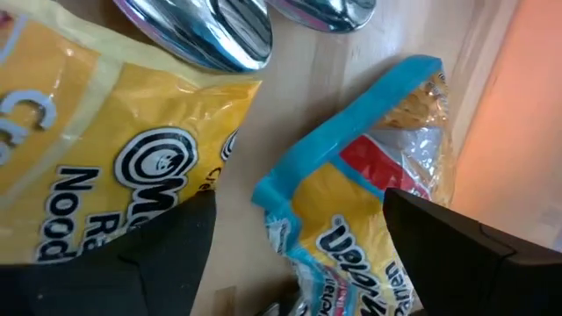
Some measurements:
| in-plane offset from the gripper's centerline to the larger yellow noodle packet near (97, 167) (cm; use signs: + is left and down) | +5.8, -2.7 |
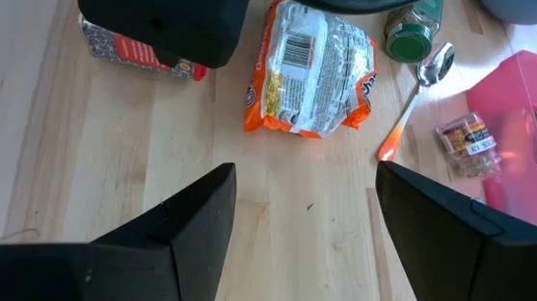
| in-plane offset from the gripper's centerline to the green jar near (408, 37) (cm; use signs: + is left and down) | -11.3, -2.9 |
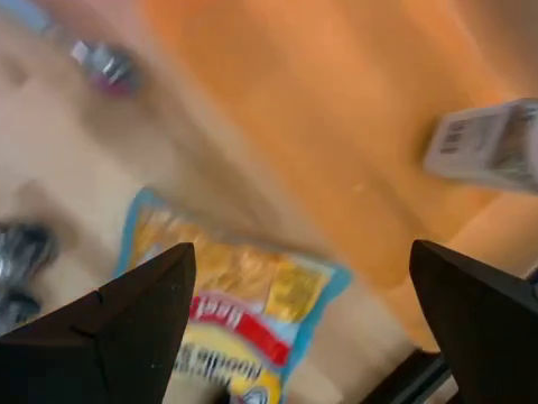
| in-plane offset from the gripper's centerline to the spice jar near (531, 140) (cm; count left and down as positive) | -11.4, -2.1 |
